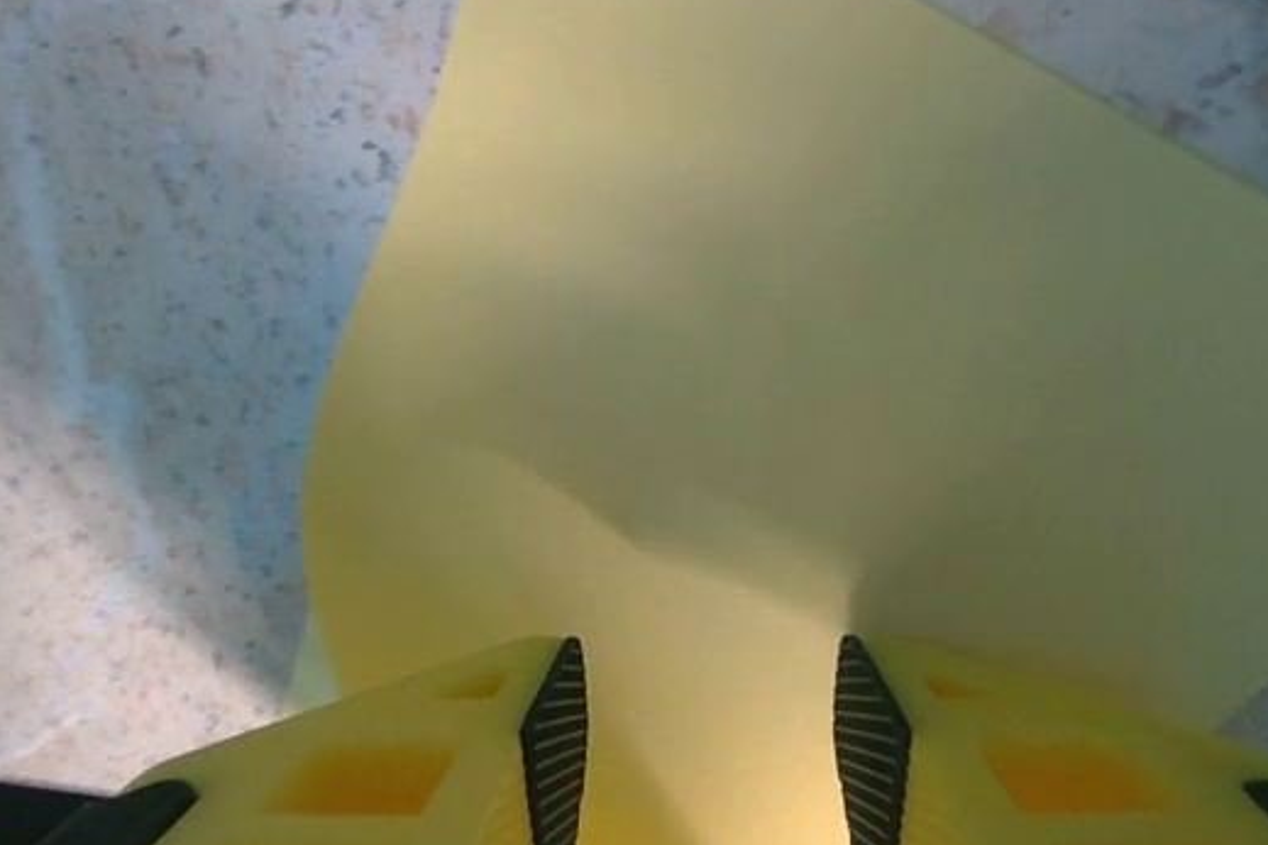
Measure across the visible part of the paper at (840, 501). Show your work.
Physical span ≈ 9.9 cm
Endpoints: (381, 247), (1225, 714)
Span in the image = √((1225 - 381)² + (714 - 247)²) = 965 px
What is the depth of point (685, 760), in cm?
11.3
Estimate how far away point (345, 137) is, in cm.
11.5
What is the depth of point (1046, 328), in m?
0.076
